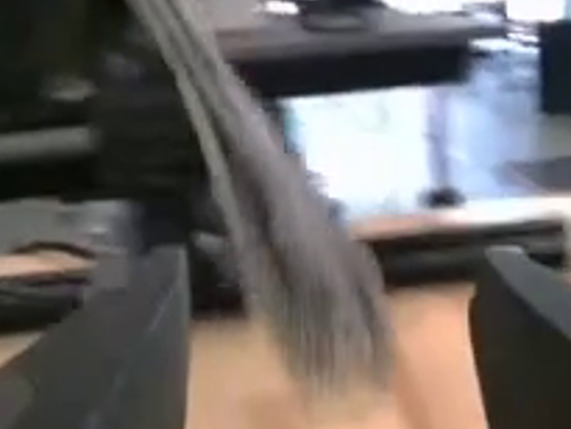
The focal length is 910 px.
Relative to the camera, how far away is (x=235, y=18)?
1.116 m

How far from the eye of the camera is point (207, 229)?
2.119 ft

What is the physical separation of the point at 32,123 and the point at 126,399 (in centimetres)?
95.2

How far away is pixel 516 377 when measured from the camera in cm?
9.4

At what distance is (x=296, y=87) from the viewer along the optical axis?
1.000 metres

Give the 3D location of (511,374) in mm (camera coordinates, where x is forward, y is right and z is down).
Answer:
(96, 23, 16)

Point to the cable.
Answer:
(204, 96)

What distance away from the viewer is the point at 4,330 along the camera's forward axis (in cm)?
62.1

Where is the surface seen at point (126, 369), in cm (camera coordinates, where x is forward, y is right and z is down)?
(7.3, -1.3, 1.2)

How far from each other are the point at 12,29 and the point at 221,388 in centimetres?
32.7

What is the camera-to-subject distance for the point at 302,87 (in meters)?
1.001

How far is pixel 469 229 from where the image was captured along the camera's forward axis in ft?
2.327

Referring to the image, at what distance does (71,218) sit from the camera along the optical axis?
0.909 meters
